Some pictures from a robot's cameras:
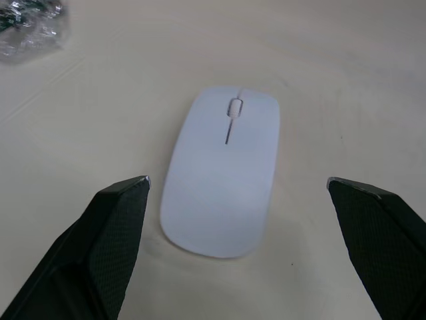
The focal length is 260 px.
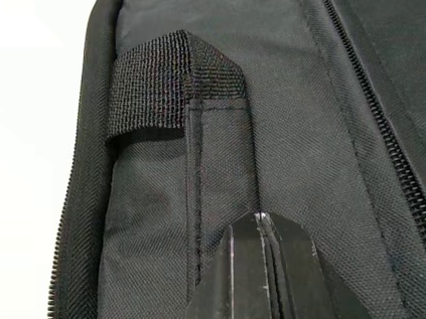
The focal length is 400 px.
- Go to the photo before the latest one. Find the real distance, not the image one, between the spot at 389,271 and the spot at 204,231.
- 7.5 cm
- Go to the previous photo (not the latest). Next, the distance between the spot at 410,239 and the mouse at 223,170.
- 8.9 cm
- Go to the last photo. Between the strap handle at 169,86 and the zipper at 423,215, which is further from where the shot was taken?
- the strap handle
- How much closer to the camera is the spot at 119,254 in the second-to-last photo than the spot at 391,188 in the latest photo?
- 2.5 cm
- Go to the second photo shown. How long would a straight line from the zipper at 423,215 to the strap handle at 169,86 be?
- 8.2 cm
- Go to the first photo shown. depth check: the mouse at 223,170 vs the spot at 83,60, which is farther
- the spot at 83,60
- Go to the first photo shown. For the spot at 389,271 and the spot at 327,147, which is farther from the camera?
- the spot at 327,147
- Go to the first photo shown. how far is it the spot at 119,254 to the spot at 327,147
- 13.8 cm
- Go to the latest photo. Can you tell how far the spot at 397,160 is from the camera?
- 9.7 cm
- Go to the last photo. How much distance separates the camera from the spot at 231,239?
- 7.7 cm
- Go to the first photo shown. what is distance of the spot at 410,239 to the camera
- 6.0 cm
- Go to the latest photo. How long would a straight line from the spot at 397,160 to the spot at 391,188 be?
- 0.8 cm
